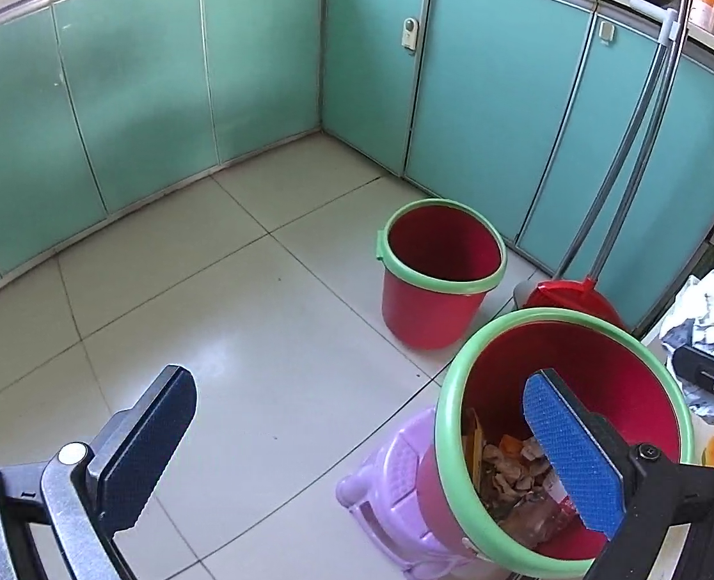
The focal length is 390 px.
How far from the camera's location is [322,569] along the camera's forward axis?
0.566 metres

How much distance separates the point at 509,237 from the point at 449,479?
931 mm

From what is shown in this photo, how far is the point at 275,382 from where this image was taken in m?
0.800

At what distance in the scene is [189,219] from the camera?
1.094m

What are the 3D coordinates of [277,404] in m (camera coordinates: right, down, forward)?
(-0.161, 0.236, 0.770)

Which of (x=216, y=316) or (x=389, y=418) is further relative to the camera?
(x=216, y=316)

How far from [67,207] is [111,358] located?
1.597 ft

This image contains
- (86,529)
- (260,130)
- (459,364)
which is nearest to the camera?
(86,529)

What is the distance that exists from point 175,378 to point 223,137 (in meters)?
1.251

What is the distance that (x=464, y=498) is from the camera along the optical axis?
0.229 metres

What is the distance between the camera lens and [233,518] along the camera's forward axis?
0.611m

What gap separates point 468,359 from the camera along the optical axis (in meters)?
0.296

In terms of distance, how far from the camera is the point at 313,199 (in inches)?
47.05

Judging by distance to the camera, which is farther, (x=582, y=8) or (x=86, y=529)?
(x=582, y=8)

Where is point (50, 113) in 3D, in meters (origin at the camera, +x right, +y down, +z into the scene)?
(-0.783, -0.422, 0.693)

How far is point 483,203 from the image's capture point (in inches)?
41.47

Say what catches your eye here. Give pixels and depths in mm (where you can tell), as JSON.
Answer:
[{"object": "purple stool", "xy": [391, 495], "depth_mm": 462}, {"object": "paper ball", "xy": [711, 323]}, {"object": "bin", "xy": [652, 394], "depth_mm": 299}]

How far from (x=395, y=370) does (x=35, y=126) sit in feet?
3.533
